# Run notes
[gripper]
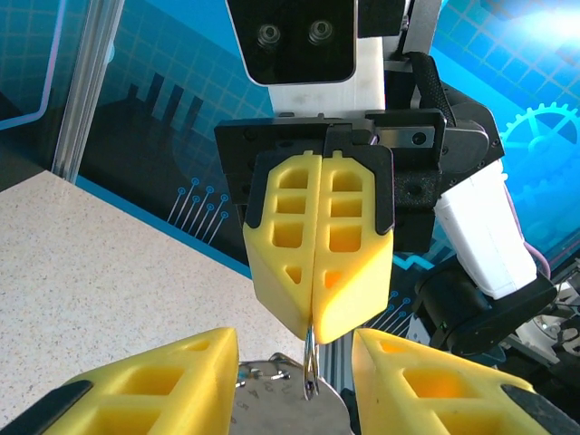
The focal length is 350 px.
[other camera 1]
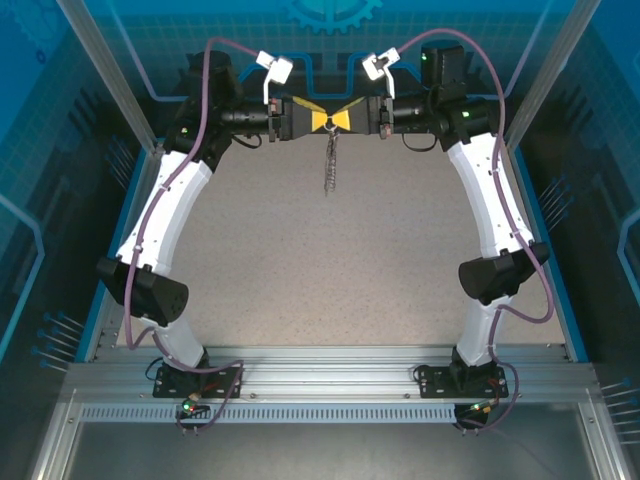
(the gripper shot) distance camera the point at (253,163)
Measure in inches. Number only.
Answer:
6.6
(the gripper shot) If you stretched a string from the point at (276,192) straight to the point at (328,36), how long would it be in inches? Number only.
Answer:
2.3
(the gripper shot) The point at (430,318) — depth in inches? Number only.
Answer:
17.1
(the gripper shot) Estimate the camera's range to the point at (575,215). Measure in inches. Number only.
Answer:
27.5
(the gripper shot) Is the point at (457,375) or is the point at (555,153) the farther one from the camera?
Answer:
point at (555,153)
